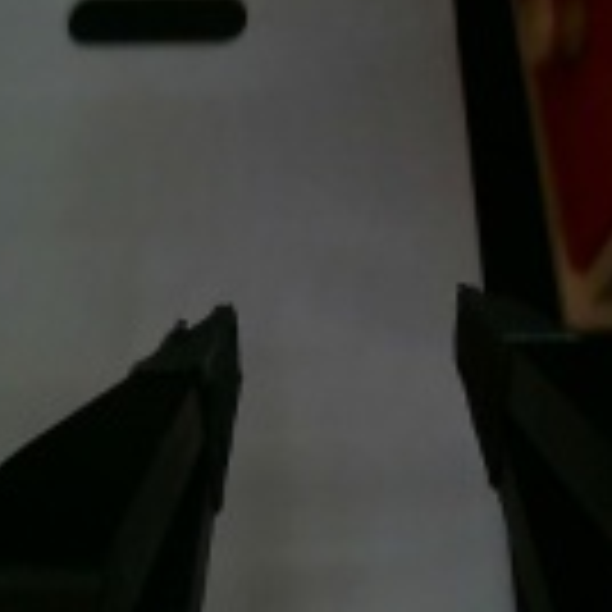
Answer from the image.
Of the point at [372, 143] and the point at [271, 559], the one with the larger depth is the point at [372, 143].
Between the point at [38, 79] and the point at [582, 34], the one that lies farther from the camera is the point at [38, 79].
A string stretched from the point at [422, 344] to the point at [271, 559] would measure 8 centimeters.
